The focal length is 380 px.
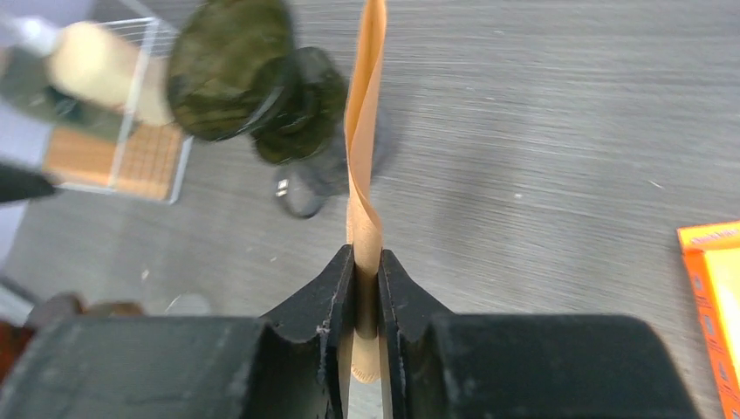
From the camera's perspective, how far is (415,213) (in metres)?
0.346

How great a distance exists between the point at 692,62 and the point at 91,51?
53.5cm

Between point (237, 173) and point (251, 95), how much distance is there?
0.795 ft

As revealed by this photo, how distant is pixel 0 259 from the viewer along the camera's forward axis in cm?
61.1

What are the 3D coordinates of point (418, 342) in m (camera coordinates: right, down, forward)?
(0.005, 0.015, 0.042)

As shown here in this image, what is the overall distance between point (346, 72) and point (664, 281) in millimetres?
336

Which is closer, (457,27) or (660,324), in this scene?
(660,324)

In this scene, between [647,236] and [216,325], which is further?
[647,236]

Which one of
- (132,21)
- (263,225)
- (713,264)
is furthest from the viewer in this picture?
(132,21)

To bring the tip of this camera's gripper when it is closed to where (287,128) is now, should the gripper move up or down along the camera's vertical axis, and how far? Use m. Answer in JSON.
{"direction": "up", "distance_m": 0.077}

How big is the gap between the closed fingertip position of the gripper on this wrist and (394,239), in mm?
202

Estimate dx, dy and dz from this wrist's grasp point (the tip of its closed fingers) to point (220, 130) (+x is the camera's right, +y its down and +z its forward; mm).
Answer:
(-86, -64, 71)

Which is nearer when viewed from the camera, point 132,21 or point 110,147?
point 132,21

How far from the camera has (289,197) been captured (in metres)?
0.321

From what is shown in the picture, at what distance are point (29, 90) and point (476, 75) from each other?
0.467m

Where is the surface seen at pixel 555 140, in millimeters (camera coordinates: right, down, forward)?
(151, -58, 309)

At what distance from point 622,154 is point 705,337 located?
0.136m

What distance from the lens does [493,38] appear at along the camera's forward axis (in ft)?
1.124

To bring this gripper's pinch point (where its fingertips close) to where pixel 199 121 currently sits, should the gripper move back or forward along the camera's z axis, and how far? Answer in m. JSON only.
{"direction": "forward", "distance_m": 0.080}

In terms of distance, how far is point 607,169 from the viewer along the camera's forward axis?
0.290m

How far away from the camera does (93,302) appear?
1.655 feet

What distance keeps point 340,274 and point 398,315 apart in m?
0.033

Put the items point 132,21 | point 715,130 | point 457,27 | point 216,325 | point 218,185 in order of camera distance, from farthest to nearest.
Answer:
point 132,21 > point 218,185 > point 457,27 > point 715,130 > point 216,325

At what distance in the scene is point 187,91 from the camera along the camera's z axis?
245mm

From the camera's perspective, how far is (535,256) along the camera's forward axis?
0.987 feet

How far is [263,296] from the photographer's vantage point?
1.304ft

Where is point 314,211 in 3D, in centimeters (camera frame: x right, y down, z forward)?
(-5.8, 0.1, 38.1)
